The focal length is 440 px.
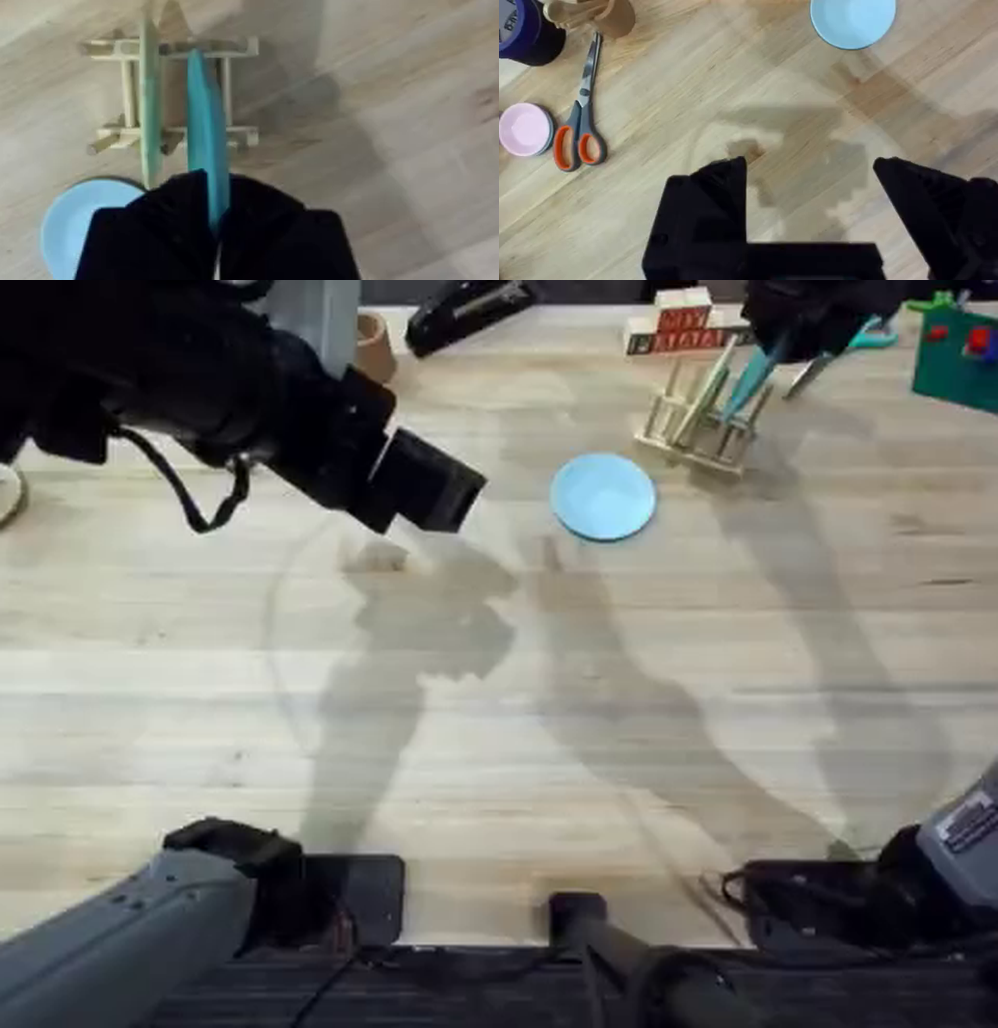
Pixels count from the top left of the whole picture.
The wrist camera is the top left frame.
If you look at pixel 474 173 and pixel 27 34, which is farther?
pixel 474 173

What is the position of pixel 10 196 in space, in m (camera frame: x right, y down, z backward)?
(-0.204, 0.048, -0.357)

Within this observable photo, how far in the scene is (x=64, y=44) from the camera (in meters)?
0.338

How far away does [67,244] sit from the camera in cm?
36.1

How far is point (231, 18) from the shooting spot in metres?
0.340

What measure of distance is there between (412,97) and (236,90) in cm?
13.7

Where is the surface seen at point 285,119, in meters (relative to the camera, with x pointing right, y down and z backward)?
(0.028, -0.016, -0.355)

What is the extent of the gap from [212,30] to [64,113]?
0.137m

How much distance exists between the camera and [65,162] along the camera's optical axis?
0.354 meters

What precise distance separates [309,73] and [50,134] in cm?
21.5

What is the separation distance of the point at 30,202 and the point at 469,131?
36.3cm

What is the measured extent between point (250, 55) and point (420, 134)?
0.149 meters

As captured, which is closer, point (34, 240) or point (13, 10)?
point (13, 10)

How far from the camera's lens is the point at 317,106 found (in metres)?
0.354

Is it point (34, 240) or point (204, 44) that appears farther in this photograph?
point (34, 240)

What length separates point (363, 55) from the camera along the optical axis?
349 millimetres

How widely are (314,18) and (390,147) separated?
118 mm

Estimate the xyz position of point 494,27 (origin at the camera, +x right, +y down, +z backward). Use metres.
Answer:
(0.183, -0.085, -0.349)

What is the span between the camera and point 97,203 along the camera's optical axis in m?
0.356

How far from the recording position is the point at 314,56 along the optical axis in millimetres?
347

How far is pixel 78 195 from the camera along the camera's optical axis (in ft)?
1.154
